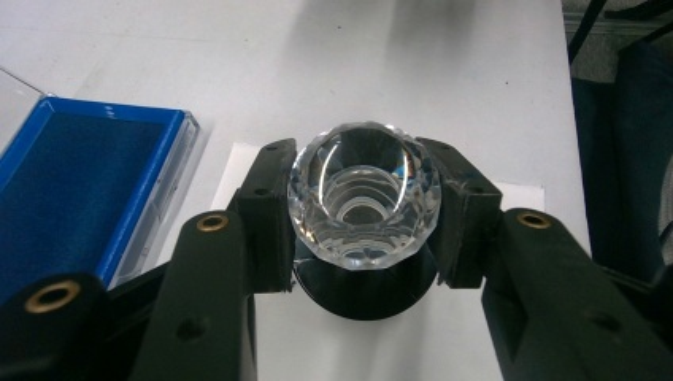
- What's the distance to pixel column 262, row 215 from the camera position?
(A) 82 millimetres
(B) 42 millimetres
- A
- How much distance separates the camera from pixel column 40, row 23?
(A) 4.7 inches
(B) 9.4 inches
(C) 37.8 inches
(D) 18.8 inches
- B
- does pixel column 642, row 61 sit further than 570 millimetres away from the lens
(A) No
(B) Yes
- A
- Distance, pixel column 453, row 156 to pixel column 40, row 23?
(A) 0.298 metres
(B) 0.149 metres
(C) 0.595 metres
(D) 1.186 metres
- A
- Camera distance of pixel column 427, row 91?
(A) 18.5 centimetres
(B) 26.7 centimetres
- A
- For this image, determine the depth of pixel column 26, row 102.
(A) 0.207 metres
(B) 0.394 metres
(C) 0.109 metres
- A
